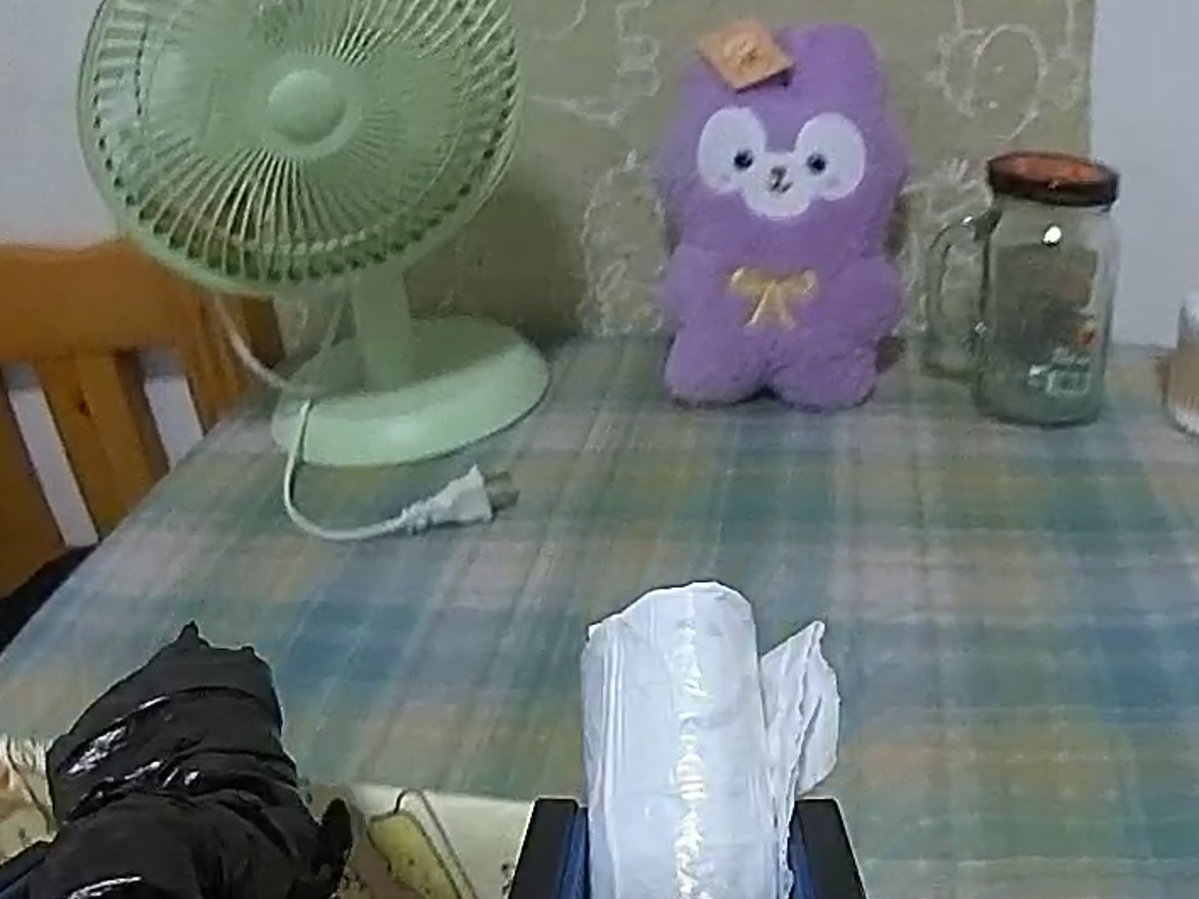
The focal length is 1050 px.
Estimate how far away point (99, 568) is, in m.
0.496
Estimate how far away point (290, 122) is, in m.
0.406
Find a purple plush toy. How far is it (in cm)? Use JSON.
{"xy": [778, 182], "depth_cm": 52.9}
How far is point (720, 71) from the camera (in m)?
0.534
